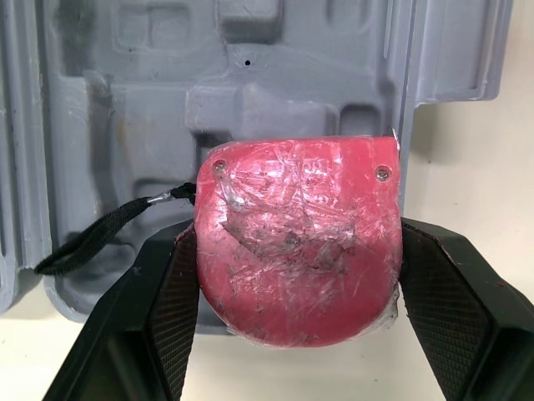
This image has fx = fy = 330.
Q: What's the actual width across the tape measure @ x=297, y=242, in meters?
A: About 0.054 meters
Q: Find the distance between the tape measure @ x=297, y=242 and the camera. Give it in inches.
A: About 3.3 inches
